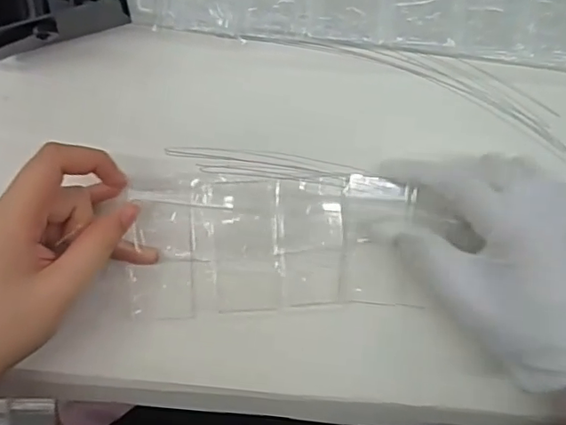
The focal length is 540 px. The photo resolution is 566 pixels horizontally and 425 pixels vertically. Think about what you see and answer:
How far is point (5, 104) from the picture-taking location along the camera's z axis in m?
0.317

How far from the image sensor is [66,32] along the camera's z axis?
286 millimetres

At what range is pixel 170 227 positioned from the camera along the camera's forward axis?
13.15 inches

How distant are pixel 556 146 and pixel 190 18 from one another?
25.0 centimetres

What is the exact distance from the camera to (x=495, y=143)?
34.9 cm

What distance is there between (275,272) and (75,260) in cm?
11.8

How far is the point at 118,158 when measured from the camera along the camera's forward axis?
0.326 metres

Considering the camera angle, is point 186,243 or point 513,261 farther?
point 186,243

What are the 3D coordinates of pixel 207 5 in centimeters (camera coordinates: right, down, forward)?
(-4.3, -11.9, 30.9)

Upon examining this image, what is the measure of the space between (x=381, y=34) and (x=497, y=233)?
13.7 cm

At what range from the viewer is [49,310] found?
0.908ft

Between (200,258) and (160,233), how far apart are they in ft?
0.094

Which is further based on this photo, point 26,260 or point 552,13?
point 552,13

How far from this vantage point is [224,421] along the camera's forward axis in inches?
17.70

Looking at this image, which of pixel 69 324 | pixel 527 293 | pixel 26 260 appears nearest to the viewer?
pixel 26 260

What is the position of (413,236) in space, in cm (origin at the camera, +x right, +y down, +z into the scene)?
(7.6, 1.3, 31.7)

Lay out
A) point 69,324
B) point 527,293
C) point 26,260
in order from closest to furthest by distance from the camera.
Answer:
point 26,260
point 527,293
point 69,324

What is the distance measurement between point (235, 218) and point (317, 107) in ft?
0.286

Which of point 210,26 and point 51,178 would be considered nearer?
point 51,178

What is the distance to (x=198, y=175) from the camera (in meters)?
0.335

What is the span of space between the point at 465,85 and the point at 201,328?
22.9cm

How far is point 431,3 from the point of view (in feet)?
1.081

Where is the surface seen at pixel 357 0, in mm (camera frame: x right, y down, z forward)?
(46, -130, 327)
